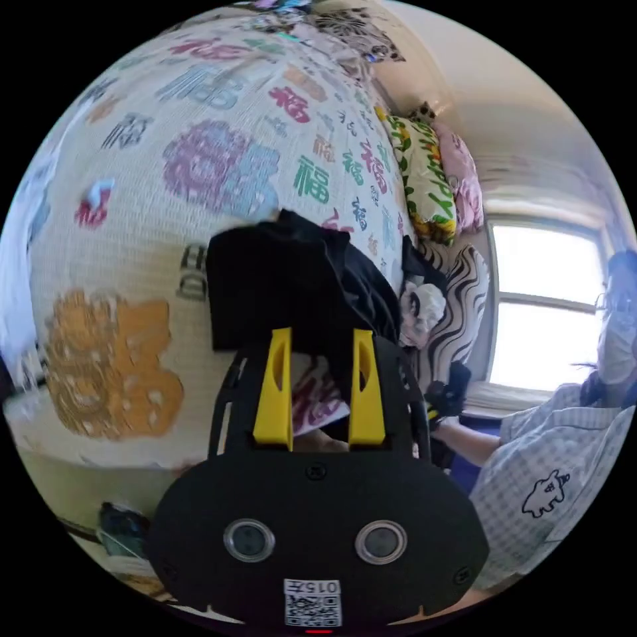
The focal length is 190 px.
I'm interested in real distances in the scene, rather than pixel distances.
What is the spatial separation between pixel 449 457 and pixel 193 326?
1087mm

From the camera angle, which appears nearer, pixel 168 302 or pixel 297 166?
pixel 168 302

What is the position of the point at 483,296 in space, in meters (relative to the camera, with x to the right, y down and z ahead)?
(1.044, -0.185, 0.930)

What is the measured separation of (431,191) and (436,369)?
3.480ft

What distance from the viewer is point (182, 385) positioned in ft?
0.675

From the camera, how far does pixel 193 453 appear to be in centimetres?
21.1

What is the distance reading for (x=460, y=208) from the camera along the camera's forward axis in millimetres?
959

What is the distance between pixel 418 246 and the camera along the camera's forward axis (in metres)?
1.149

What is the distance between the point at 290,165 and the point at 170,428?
507 millimetres

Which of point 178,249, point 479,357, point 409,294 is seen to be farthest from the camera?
point 479,357

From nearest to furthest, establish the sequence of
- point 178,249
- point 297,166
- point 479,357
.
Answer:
point 178,249 → point 297,166 → point 479,357

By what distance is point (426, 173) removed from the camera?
85.4 cm

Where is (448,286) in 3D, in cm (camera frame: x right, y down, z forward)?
(74.4, -23.1, 93.9)

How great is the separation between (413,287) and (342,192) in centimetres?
58.9

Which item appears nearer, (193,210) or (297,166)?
(193,210)

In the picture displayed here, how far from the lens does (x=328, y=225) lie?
0.393m

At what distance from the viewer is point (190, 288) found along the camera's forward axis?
0.208 m

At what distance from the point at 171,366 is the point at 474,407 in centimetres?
153.2

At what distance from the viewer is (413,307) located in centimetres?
80.8

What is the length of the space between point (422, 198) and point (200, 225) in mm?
1228

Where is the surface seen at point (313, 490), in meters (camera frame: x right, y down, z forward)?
(-0.002, 0.047, 0.041)

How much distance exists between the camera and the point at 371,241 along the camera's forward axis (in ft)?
1.861
